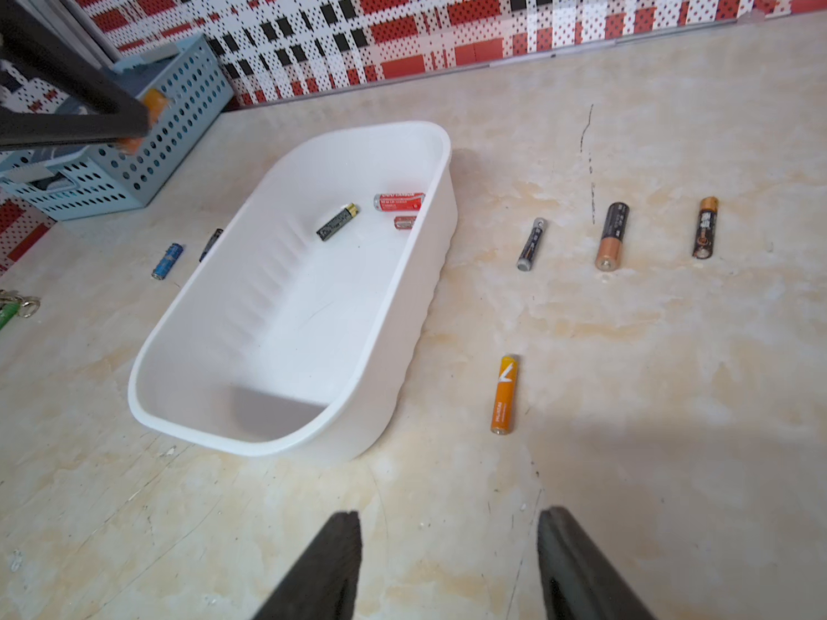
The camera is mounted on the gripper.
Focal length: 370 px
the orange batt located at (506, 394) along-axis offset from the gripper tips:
115 mm.
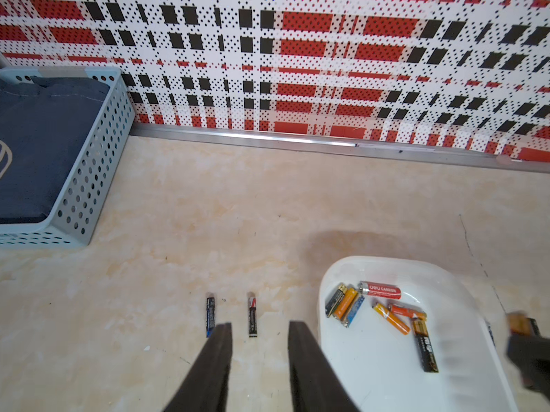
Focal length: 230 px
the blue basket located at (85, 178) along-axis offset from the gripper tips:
242 mm.
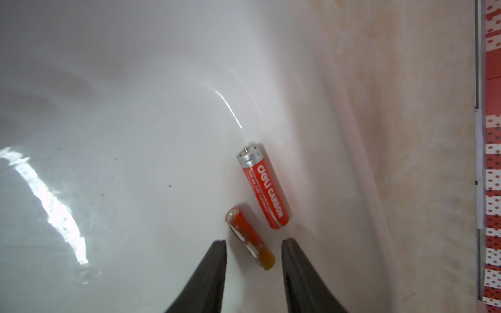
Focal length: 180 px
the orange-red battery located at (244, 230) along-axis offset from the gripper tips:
12 mm.
